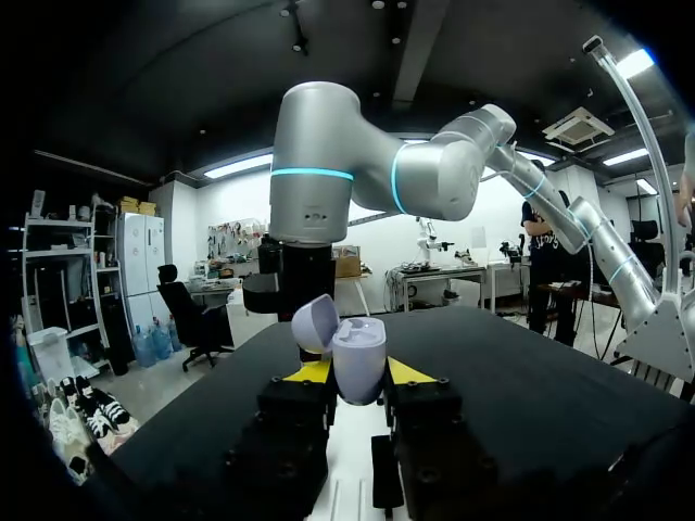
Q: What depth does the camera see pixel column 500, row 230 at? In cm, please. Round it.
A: 311 centimeters
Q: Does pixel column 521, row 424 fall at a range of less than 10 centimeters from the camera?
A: no
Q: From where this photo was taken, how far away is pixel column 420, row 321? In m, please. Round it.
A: 0.62 meters
